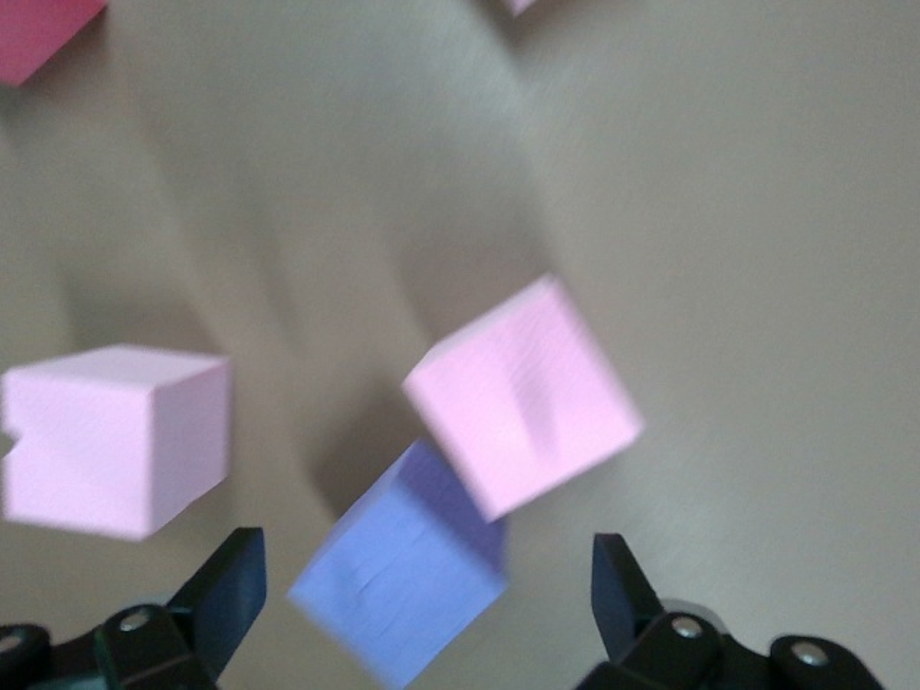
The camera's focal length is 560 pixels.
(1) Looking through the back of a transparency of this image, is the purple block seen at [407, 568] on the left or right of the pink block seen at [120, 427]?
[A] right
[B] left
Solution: B
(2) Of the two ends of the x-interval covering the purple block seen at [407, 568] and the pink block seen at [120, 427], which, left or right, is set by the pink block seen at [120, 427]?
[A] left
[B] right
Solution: A
